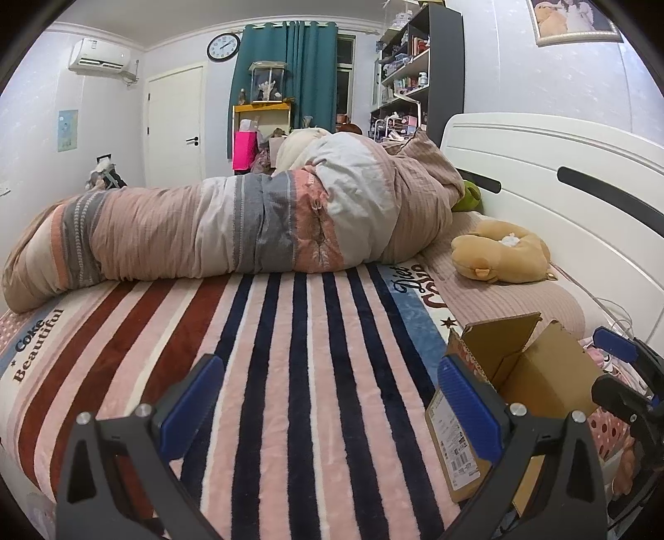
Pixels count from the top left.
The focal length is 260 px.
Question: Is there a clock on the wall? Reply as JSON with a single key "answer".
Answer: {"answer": "yes"}

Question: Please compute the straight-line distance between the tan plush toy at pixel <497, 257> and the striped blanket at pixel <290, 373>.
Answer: 19.6 inches.

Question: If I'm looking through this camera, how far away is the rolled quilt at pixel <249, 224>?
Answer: 22.2 inches.

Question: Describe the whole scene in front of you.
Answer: You are facing a bed in a light-walled bedroom, with a quilt piled across the striped bedding and a tan plush beside the white headboard. An open cardboard box sits by the gripper on the right. In the background are a white door, a wall-mounted air conditioner, teal curtains and a dark shelving unit full of items.

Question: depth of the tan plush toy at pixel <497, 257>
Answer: 19.2 inches.

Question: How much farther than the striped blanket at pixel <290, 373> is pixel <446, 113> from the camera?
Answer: 31.7 inches.

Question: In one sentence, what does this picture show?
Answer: It shows a bedroom seen over a bed with a striped cover, with a bunched-up quilt across it and an open cardboard box near your gripper.

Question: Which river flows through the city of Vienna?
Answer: The Danube flows through Vienna.

